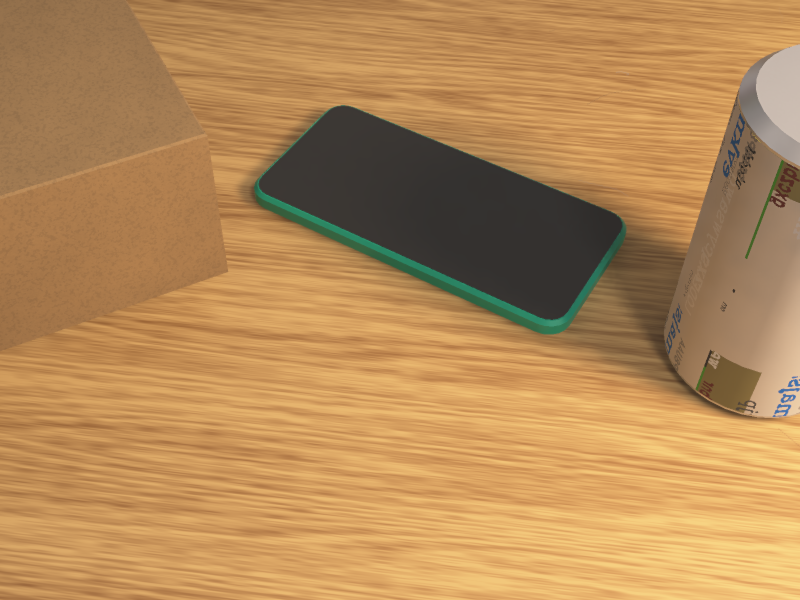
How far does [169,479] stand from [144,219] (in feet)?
0.311

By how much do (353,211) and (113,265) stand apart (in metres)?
0.101

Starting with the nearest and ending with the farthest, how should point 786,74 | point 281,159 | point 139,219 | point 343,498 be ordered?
1. point 786,74
2. point 343,498
3. point 139,219
4. point 281,159

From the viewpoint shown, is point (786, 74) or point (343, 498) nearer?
point (786, 74)

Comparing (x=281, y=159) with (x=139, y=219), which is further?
(x=281, y=159)

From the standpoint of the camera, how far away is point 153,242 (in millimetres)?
408

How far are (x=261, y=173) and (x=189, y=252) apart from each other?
0.071 m

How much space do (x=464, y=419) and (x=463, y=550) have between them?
52 millimetres

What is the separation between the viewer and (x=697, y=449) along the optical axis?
38.8 cm

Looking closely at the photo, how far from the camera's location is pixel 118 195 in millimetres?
384

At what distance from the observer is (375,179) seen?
46.4 centimetres

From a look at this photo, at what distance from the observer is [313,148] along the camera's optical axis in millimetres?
476

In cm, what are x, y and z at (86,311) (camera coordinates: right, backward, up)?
(-12.0, -41.7, -0.4)

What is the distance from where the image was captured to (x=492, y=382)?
40.5 centimetres

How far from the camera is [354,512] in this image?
1.210 feet

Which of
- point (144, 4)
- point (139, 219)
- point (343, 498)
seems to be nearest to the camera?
point (343, 498)

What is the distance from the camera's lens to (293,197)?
0.456 m

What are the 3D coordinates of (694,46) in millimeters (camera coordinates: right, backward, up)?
(147, -543, 126)

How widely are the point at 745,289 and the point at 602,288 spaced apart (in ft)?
0.294

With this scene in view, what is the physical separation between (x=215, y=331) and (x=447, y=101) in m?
0.169

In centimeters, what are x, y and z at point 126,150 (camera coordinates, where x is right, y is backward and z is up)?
(-9.5, -37.7, 5.2)

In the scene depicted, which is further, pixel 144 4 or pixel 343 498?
pixel 144 4

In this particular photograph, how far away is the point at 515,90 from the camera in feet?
1.700
